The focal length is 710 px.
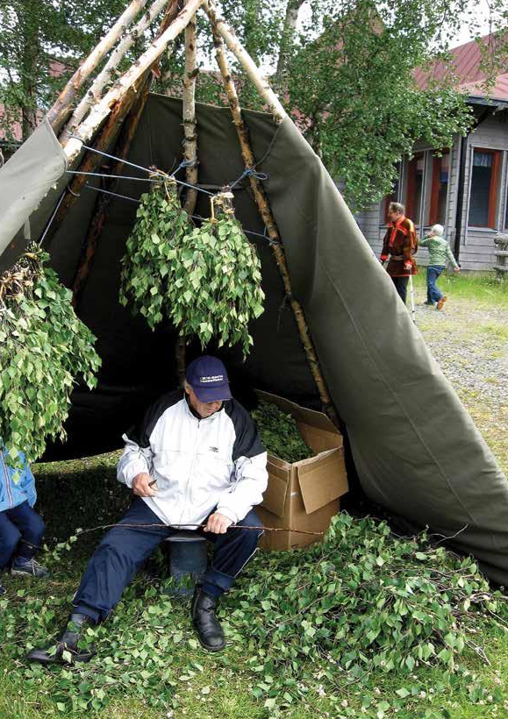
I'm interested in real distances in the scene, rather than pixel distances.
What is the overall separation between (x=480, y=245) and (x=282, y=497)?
13230 mm

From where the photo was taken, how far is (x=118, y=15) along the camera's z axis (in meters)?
9.04

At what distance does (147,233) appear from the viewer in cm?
346

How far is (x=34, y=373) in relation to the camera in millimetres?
2597

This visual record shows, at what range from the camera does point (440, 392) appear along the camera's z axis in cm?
333

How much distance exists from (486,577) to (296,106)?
8534 millimetres

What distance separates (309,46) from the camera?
33.4 ft

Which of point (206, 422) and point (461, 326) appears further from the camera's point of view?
point (461, 326)

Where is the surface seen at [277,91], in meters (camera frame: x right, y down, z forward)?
(0.35, -3.93, 10.48)

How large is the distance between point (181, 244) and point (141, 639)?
5.85 feet

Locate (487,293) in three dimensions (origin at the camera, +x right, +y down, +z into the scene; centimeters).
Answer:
(439, -125, 1347)

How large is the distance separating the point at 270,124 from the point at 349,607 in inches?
87.5

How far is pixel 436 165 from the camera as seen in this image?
53.6ft

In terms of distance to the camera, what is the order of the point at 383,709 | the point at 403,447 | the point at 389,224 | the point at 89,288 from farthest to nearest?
the point at 389,224 > the point at 89,288 > the point at 403,447 > the point at 383,709

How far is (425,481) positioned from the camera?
3.53 meters

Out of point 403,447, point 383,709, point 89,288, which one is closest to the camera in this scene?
point 383,709

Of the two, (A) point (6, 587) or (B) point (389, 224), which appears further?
(B) point (389, 224)

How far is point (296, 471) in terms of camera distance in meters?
3.81

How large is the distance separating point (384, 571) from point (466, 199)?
44.6 ft

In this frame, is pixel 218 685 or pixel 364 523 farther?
pixel 364 523

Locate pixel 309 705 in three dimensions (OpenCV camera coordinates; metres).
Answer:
(0.22, 1.39, 2.87)

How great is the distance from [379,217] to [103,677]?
52.8 feet

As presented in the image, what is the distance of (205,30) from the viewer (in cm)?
941
